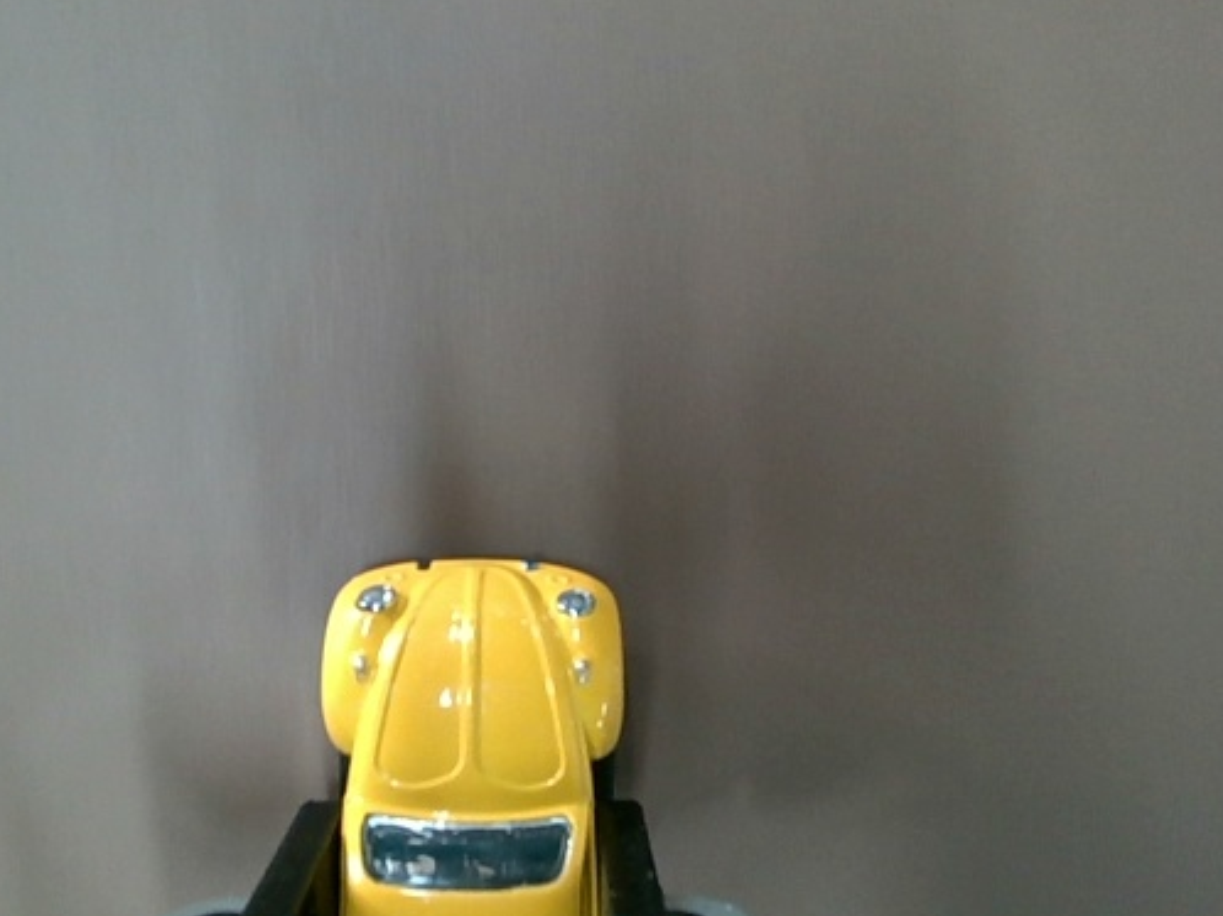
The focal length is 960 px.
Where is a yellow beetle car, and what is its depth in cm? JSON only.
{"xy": [475, 671], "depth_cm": 14.1}
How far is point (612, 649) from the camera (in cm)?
14.9
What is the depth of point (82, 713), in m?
0.16
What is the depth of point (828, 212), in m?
0.16
